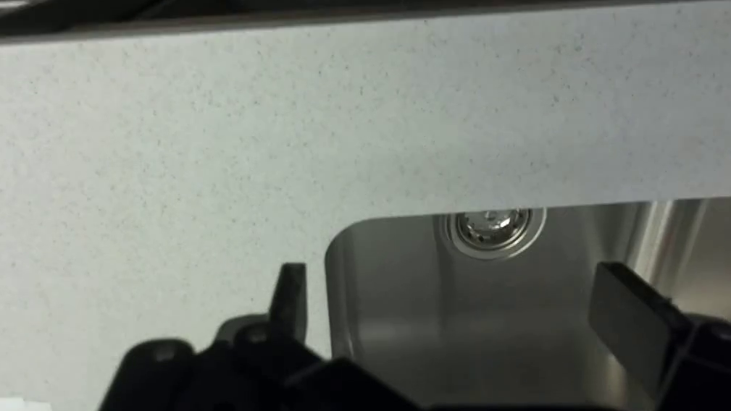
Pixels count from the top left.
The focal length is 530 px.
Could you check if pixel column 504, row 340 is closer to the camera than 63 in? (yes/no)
yes
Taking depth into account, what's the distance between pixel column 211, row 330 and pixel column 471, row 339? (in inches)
roughly 14.2 in
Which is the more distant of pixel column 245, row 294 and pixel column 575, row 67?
pixel column 245, row 294
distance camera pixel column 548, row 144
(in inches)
roughly 15.8 in
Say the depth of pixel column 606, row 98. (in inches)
roughly 15.3 in
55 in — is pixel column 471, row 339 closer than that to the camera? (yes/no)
yes
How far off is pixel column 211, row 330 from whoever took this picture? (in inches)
roughly 18.7 in
